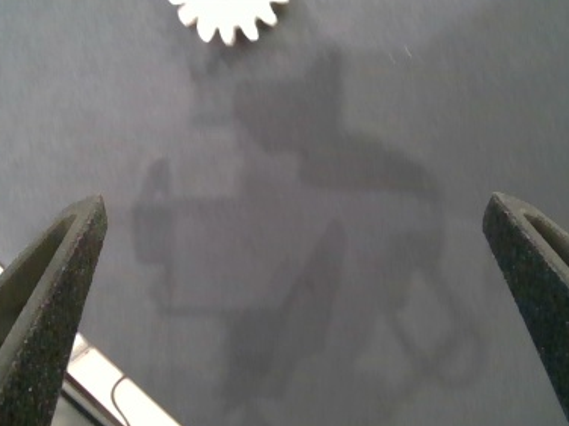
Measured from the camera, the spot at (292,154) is 8 inches away.
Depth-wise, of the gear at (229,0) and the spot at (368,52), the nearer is the gear at (229,0).
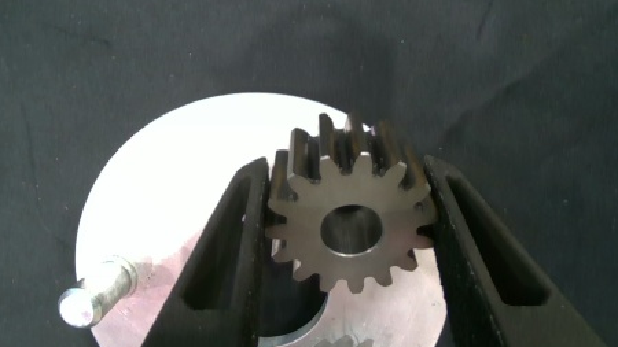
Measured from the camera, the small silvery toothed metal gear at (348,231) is 4 inches away.
